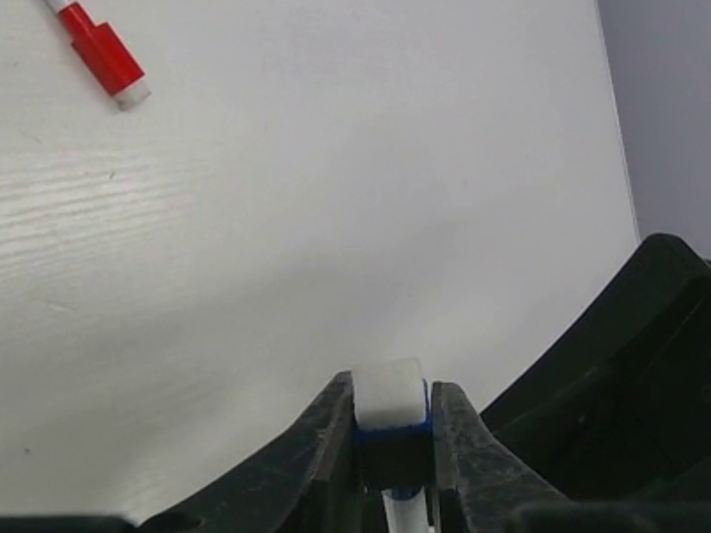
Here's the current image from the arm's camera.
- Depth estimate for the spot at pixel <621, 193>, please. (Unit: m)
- 0.665 m.
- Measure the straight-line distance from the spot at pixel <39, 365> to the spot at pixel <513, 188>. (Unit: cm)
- Best guess: 35.5 cm.
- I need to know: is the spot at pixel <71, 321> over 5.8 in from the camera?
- Yes
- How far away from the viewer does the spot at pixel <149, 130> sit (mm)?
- That's 300 mm.
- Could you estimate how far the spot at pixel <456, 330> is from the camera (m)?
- The depth is 0.439 m.
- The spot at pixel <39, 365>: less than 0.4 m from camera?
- Yes
